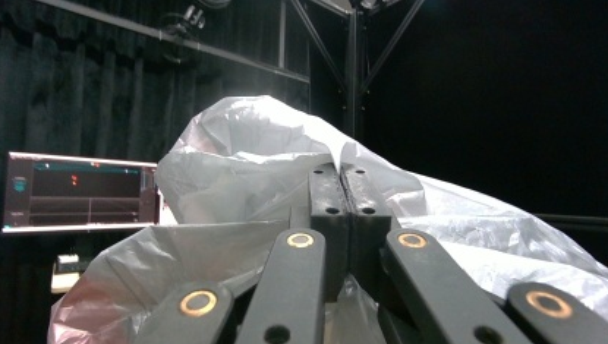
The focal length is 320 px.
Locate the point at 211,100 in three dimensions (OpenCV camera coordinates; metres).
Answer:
(-0.619, -0.482, 2.138)

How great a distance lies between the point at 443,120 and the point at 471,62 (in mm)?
233

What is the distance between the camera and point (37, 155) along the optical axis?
140.5 centimetres

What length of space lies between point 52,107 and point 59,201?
1.745 ft

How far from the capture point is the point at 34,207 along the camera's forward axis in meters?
1.381

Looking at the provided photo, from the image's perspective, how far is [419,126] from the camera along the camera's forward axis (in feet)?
4.455

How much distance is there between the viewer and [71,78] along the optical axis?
1685mm

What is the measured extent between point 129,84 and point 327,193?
2.095 m

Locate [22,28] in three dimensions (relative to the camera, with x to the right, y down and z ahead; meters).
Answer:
(-1.399, -0.715, 1.584)

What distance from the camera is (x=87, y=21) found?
174.0 cm

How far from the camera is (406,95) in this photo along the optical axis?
4.640 feet

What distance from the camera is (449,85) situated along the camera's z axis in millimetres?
1252

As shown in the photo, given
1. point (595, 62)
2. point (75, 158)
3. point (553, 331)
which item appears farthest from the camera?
point (75, 158)

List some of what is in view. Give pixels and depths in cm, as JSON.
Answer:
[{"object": "lit monitor", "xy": [78, 191], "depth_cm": 148.5}]

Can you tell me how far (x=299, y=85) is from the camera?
258.8 centimetres

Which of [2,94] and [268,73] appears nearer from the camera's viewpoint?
[2,94]

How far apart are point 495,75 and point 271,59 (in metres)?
1.700

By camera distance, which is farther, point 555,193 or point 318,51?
point 318,51
